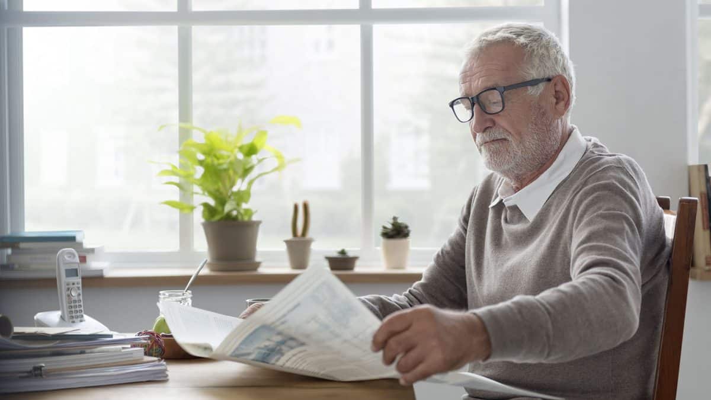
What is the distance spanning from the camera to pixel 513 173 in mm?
1600

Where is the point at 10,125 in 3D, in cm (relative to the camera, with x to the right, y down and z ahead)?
(-137, -29, 284)

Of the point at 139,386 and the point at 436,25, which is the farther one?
the point at 436,25

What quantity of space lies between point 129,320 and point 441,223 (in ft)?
4.11

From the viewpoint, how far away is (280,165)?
2744mm

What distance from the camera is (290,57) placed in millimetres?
2896

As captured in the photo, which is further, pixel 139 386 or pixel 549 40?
pixel 549 40

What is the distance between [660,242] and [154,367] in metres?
0.95

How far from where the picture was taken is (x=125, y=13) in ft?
9.25

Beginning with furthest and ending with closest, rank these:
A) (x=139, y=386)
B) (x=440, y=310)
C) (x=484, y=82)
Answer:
1. (x=484, y=82)
2. (x=139, y=386)
3. (x=440, y=310)

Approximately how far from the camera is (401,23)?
284cm

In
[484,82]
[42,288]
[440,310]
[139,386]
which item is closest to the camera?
[440,310]

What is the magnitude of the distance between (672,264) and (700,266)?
1.35 meters

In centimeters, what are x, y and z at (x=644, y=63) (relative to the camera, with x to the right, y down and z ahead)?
(105, -50, 260)

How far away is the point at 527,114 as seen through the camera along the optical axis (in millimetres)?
1535

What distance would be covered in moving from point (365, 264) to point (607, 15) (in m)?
1.30

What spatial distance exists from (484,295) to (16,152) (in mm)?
2108

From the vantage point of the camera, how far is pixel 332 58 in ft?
9.47

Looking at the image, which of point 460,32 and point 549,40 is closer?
point 549,40

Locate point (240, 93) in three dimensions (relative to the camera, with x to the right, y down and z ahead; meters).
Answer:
(-0.47, -0.43, 2.89)

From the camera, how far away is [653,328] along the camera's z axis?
1.39 meters

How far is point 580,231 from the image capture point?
121cm

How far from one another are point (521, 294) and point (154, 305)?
1596mm
